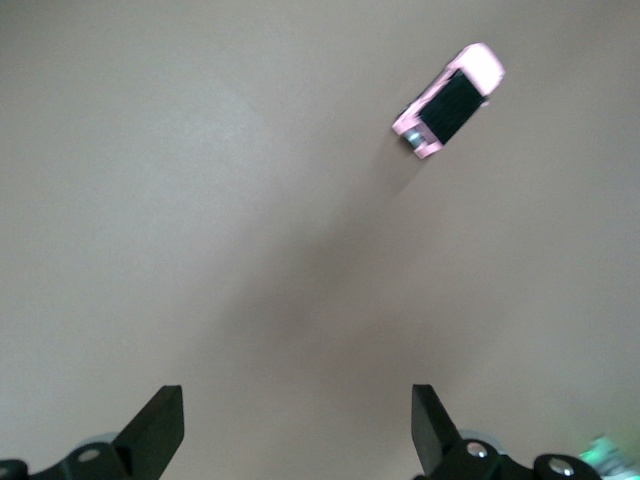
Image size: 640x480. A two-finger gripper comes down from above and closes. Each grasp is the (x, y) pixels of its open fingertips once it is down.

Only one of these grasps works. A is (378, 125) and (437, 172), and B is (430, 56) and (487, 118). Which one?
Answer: B

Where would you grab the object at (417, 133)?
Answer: [[427, 75], [469, 124]]

